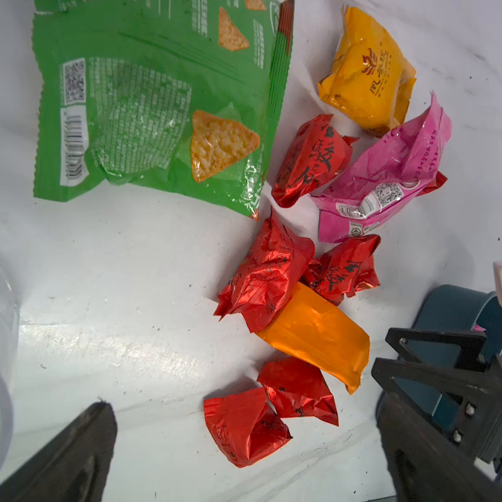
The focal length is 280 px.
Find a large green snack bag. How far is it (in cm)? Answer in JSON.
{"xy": [164, 75], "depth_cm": 12.4}
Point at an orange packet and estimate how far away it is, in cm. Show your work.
Pixel: (312, 331)
Endpoints: (306, 361), (341, 311)
Apparent size = sqrt((341 - 306)^2 + (361 - 311)^2) = 61 px
Physical size: about 5.0 cm
Distance = focal length * physical size / apparent size = 280 * 5.0 / 61 = 23.0 cm
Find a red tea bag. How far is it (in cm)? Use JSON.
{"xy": [247, 429], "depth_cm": 22.7}
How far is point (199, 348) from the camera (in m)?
0.23
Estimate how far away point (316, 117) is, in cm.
21.0
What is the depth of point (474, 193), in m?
0.41
